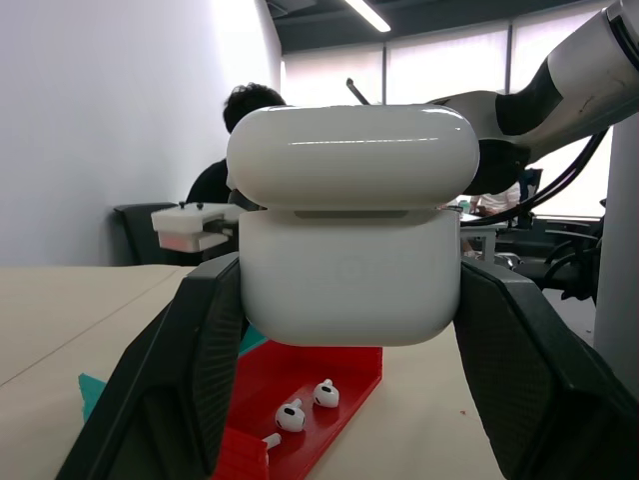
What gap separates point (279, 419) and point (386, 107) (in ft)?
0.728

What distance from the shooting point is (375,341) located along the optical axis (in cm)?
8.6

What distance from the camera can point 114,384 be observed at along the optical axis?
6.1 cm

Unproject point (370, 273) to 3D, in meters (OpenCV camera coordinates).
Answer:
(0.011, 0.007, 0.084)

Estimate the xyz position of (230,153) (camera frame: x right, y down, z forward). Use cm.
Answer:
(-1.8, -1.8, 8.1)

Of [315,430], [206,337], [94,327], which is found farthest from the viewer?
[94,327]

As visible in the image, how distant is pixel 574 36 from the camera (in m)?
0.275

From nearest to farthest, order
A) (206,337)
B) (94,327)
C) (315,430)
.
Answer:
1. (206,337)
2. (315,430)
3. (94,327)

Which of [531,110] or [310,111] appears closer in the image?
[310,111]

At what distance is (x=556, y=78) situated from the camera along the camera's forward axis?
0.278m

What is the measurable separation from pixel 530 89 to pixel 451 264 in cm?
27.8

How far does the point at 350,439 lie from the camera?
24.0 centimetres

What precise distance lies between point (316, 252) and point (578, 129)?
0.297 m

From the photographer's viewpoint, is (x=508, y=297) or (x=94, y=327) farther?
(x=94, y=327)

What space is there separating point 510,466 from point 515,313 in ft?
0.089

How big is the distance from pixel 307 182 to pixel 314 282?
0.072 feet

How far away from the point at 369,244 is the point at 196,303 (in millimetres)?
37

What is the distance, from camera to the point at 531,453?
6.4cm

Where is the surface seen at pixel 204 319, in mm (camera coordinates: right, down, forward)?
(-20, 13, 67)

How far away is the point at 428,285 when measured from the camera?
0.083 metres

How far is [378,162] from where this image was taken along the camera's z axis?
75 mm

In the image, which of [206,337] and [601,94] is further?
[601,94]

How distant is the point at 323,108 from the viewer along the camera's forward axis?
77 mm
